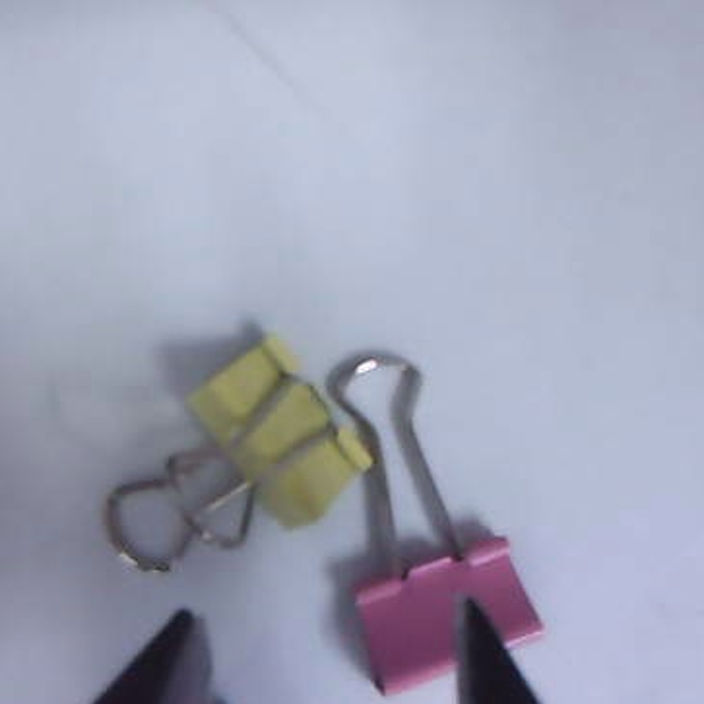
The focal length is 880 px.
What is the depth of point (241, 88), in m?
0.138
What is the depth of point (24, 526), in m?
0.121
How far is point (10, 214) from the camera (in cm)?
12.6
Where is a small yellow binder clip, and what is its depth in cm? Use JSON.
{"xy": [295, 460], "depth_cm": 12.7}
